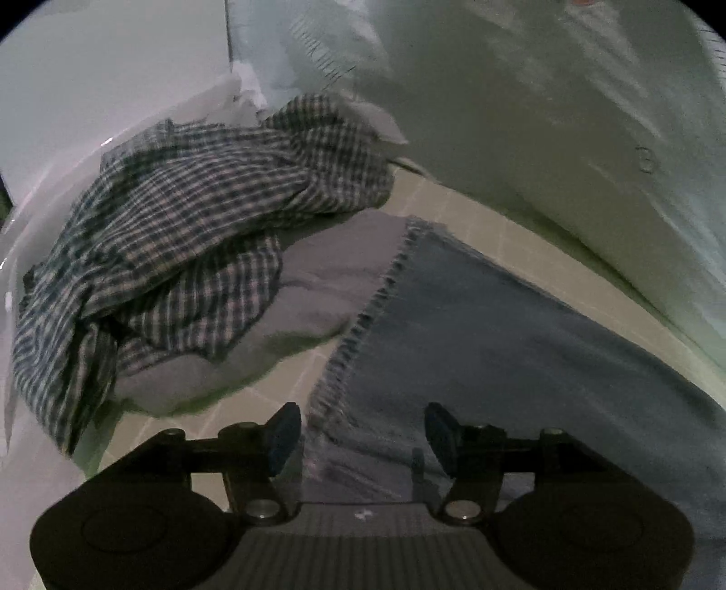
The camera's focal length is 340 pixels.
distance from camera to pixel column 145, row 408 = 179 mm
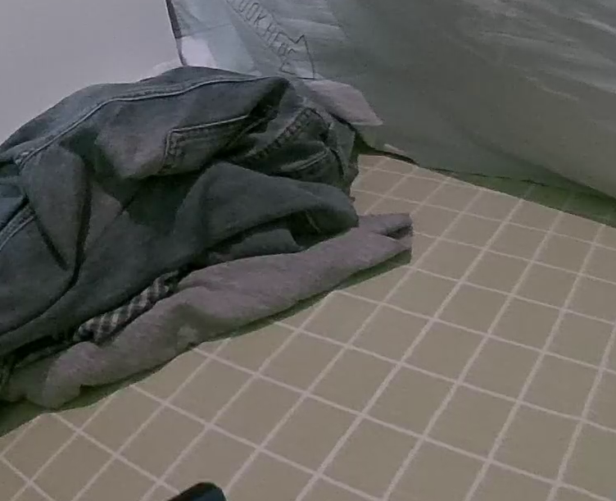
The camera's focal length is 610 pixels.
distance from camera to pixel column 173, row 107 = 453 mm
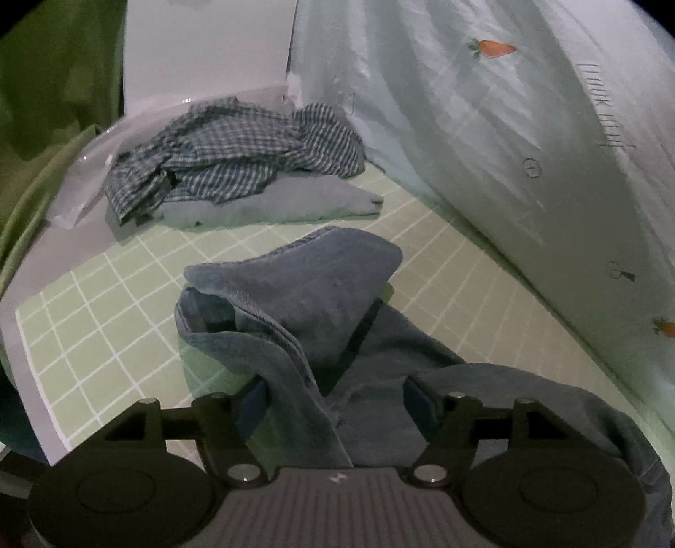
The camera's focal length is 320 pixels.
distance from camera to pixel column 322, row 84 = 556 mm
